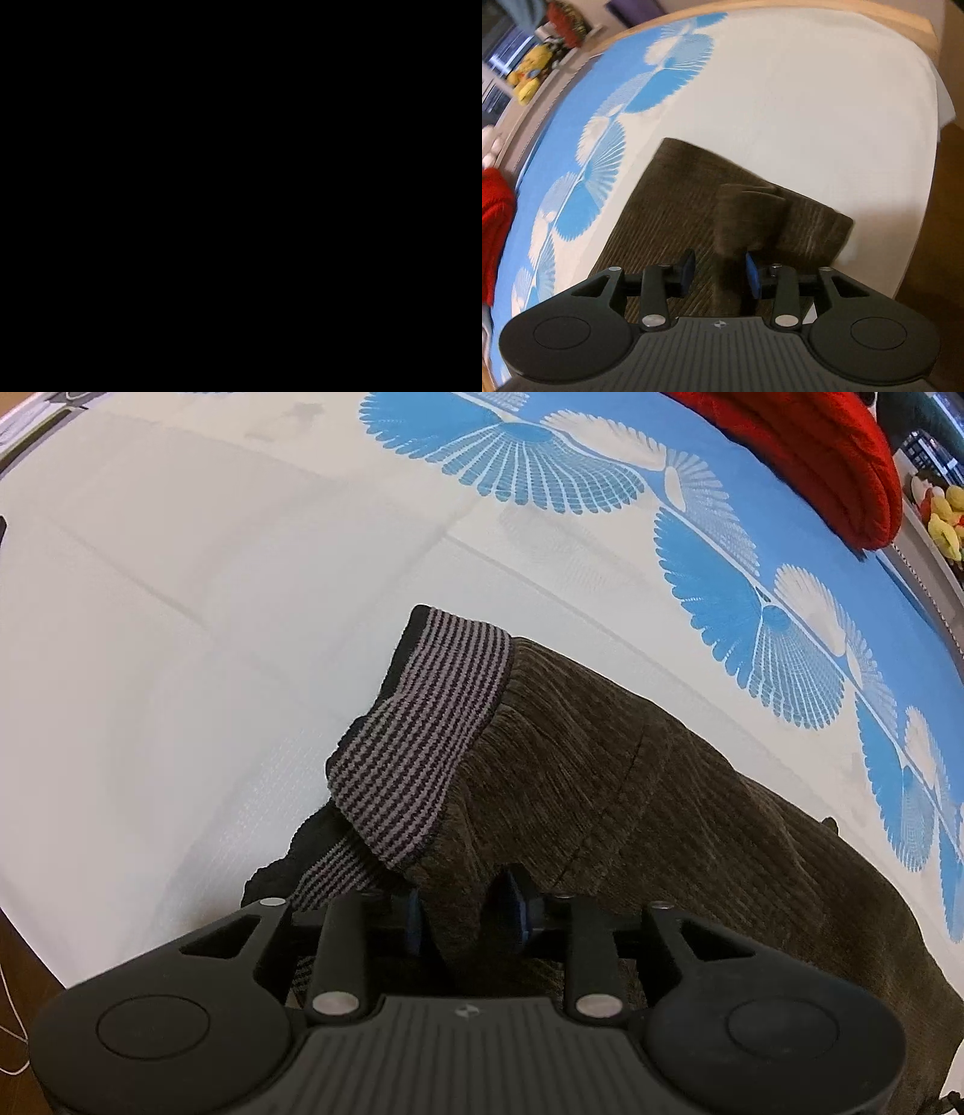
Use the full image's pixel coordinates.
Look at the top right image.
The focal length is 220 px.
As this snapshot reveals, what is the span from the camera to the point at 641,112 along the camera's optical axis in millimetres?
384

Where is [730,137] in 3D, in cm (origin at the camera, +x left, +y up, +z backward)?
(-1.1, 8.0, -26.5)

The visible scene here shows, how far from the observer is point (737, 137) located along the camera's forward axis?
261 mm

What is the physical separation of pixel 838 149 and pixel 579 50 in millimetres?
1401

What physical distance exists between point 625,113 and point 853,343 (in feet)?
1.62

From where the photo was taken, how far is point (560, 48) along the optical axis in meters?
0.84

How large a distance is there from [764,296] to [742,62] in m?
0.35

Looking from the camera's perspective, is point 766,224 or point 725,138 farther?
point 725,138

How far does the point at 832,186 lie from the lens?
192mm

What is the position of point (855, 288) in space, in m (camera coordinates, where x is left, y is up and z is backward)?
(-0.052, -0.033, -0.071)

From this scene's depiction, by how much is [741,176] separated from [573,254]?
321mm

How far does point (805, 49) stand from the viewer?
272mm

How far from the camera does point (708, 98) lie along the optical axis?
0.31m

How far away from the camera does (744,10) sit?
0.38m

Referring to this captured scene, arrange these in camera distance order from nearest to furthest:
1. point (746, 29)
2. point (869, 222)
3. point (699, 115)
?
1. point (869, 222)
2. point (699, 115)
3. point (746, 29)

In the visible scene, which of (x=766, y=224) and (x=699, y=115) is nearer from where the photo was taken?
(x=766, y=224)

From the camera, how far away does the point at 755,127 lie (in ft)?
0.84
